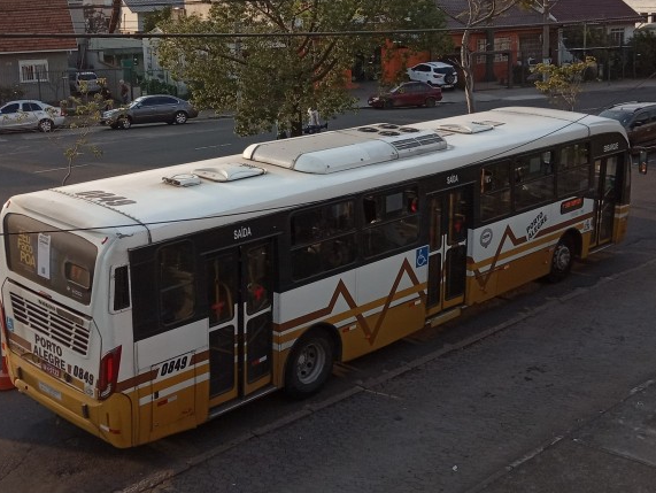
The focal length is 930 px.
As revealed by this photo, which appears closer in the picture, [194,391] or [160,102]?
[194,391]

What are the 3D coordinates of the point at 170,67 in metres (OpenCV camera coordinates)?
(-3.72, -4.24, 22.06)

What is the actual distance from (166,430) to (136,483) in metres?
0.64

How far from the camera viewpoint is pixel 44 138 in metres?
38.2

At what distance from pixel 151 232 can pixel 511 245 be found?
7330 millimetres

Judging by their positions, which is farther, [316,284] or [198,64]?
[198,64]

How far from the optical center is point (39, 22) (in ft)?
154

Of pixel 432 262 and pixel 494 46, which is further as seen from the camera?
pixel 494 46

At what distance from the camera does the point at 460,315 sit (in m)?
15.2

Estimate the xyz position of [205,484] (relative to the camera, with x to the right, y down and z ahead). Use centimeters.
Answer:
(-133, 258, 1007)

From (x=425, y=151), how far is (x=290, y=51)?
27.5 ft

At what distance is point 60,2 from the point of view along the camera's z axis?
49.4m

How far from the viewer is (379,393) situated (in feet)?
40.8

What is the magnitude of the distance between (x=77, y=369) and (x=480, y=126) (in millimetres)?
8456

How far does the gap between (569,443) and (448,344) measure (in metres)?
3.57

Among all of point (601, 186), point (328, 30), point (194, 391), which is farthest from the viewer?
point (328, 30)

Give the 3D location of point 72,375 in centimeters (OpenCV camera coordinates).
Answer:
(-277, 140, 1011)

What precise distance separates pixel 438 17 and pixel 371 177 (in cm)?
1930

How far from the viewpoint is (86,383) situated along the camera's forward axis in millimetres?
9893

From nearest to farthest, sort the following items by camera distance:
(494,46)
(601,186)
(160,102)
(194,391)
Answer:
(194,391) < (601,186) < (160,102) < (494,46)

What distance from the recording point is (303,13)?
70.9 feet

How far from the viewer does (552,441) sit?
36.0 ft

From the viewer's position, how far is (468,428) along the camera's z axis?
11386 mm
